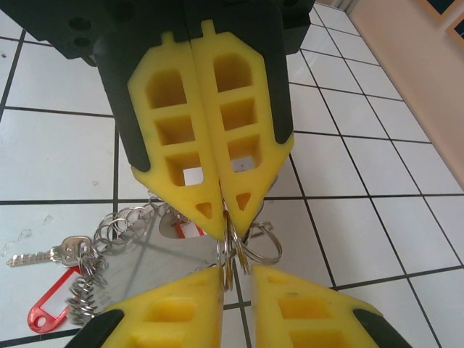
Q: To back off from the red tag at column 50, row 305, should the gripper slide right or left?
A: right
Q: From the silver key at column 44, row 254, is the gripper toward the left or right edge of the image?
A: right
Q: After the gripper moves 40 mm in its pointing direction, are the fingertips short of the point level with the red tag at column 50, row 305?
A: Yes
